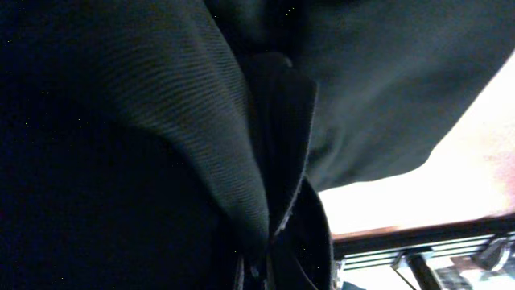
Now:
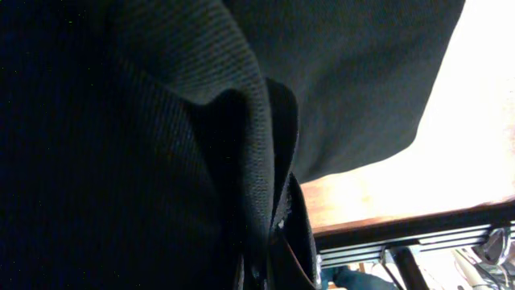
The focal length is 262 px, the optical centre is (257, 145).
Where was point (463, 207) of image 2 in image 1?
[472, 218]
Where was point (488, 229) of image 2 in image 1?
[490, 239]
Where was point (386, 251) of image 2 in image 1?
[402, 257]
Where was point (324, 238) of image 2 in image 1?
[348, 243]
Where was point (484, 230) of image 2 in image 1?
[487, 240]
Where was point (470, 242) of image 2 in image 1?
[472, 250]
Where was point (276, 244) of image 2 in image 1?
on the gripper
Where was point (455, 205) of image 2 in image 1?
[466, 217]
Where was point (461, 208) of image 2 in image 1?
[470, 219]
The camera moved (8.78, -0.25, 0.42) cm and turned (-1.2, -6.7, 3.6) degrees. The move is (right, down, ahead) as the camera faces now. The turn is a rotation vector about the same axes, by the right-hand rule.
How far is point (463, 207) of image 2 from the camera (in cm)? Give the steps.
In image 1: (472, 218)
Lens distortion: small
Without the rotation = (472, 218) rotated by (1.2, 6.7, -3.6) degrees = (532, 204)
Shift in x = 532 - 463 = 69 px
Pixels from centre = 532 - 257 = 275 px
Depth = (focal length * move right - pixels from centre * move ahead) / shift = (262 * 8.78 - 275 * 0.42) / 69 = (2300.36 - 115.5) / 69 = 2184.86 / 69 = 31.7 cm
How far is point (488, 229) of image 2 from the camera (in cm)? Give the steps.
In image 1: (490, 239)
Lens distortion: small
Without the rotation = (490, 239) rotated by (1.2, 6.7, -3.6) degrees = (556, 227)
Shift in x = 556 - 488 = 68 px
Pixels from centre = 556 - 257 = 299 px
Depth = (focal length * move right - pixels from centre * move ahead) / shift = (262 * 8.78 - 299 * 0.42) / 68 = (2300.36 - 125.58) / 68 = 2174.78 / 68 = 32.0 cm
